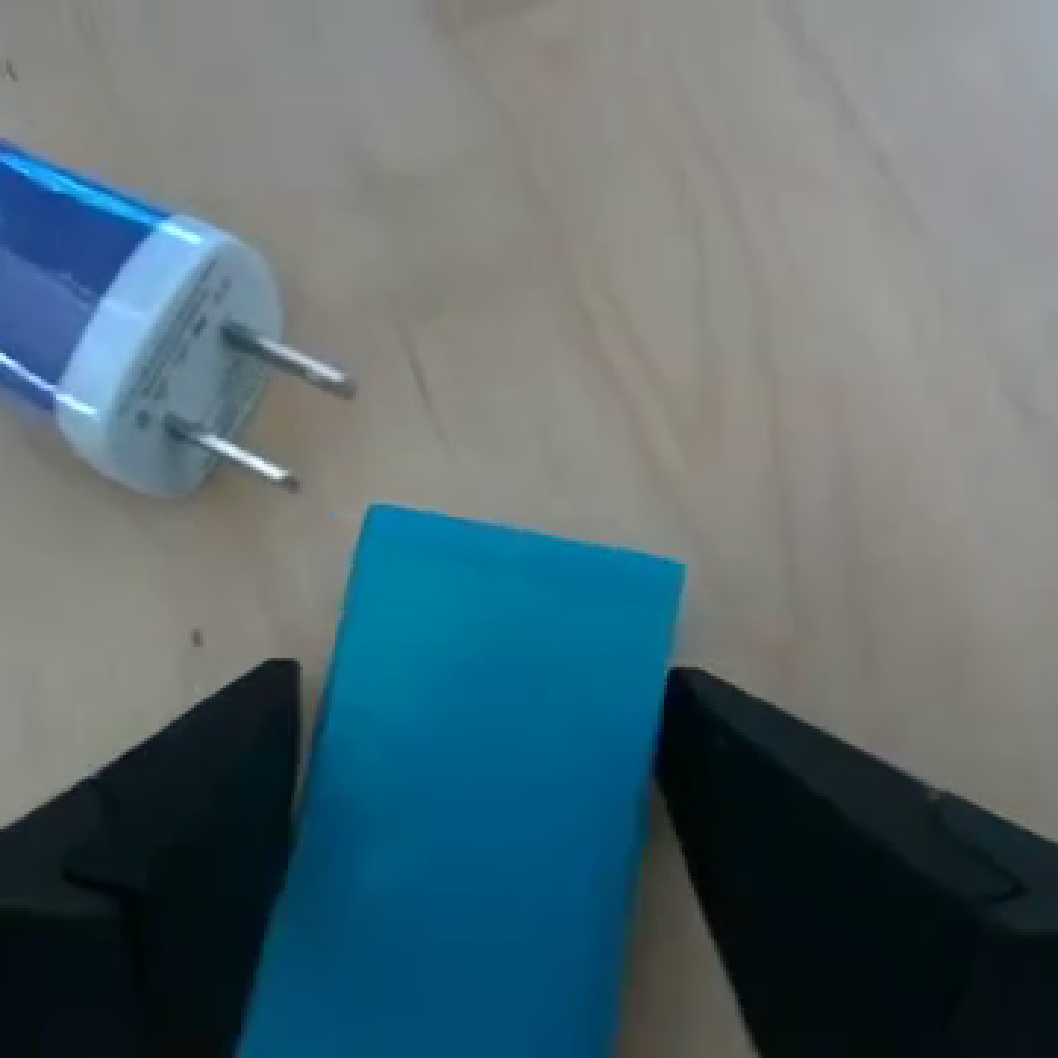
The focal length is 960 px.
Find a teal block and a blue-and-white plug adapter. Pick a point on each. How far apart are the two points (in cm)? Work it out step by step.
Teal block: at (471, 780), depth ≈ 9.4 cm
Blue-and-white plug adapter: at (83, 310), depth ≈ 9.6 cm
Offset across the image ≈ 6.1 cm
Depth offset = 9.6 − 9.4 = 0.2 cm
Distance = √(offset across the image² + depth offset²) = √(6.1² + 0.2²) = 6.1 cm
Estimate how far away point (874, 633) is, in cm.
10.9
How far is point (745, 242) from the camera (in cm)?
12.1
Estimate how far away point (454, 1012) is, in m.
0.09
